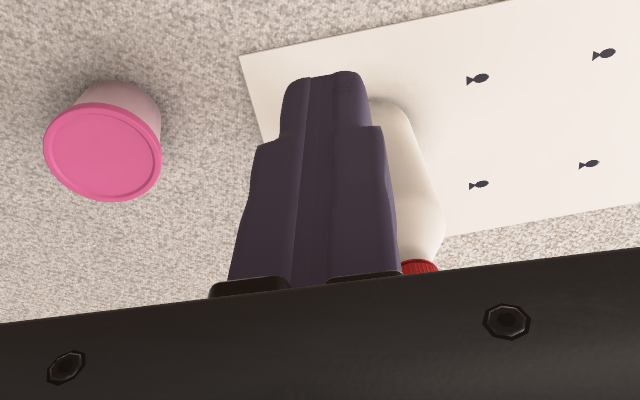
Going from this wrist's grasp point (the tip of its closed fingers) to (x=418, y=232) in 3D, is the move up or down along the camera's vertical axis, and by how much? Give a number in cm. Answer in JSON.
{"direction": "down", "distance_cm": 4.8}

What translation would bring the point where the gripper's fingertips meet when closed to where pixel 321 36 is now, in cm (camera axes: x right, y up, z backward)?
(-0.1, 11.7, -33.8)

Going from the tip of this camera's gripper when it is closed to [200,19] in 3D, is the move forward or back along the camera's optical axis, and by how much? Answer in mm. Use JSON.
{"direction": "forward", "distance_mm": 322}

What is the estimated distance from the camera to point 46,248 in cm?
61.6

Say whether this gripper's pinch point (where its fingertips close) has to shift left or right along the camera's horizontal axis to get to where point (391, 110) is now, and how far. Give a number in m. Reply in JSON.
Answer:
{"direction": "right", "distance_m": 0.062}

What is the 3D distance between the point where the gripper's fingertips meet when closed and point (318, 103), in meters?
0.018

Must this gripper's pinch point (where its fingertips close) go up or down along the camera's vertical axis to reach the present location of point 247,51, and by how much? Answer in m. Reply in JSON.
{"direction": "up", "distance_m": 0.105}

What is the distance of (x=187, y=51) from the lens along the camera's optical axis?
0.489m

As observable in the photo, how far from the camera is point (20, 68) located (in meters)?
0.489

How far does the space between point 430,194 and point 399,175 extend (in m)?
0.027

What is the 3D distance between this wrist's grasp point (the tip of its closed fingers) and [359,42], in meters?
0.361

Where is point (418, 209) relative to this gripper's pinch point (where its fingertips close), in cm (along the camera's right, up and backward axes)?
(6.8, -3.1, -25.7)

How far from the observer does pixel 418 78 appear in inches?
20.35

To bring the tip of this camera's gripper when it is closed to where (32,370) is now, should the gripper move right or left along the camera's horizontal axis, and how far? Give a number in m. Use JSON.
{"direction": "left", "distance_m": 0.037}

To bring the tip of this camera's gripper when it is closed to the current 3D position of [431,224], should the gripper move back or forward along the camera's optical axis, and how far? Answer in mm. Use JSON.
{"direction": "forward", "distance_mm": 258}

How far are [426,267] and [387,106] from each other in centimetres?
19.2

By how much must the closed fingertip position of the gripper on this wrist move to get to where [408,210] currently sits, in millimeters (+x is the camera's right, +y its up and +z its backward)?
(61, -32, -255)

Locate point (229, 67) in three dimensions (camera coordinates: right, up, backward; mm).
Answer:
(-80, 118, -501)

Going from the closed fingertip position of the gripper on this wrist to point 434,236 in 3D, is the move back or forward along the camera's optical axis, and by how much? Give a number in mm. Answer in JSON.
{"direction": "forward", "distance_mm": 259}

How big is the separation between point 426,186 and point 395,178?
25 mm
